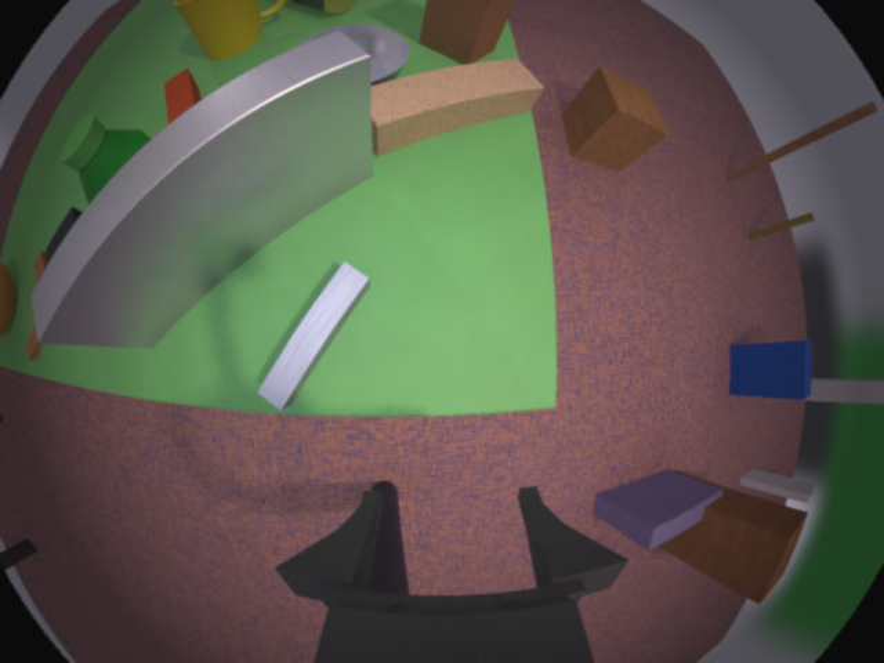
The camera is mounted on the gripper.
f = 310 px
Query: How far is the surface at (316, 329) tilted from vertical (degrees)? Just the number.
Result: 90
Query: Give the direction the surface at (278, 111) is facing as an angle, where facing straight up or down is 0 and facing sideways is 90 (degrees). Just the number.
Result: 90
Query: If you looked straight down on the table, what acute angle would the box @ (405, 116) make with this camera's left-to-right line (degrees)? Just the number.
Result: 30
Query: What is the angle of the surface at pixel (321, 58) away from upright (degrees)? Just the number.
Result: 90
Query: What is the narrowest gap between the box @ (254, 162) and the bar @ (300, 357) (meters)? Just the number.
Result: 0.055
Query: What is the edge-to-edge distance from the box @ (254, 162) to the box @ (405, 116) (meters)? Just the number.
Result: 0.013
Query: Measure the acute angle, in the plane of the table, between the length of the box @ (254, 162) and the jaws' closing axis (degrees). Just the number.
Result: 35
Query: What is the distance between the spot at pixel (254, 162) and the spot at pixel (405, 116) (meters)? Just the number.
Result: 0.114
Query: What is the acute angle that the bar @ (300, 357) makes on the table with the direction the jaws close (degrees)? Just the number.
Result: 54
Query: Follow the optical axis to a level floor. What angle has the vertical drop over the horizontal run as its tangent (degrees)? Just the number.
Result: 79
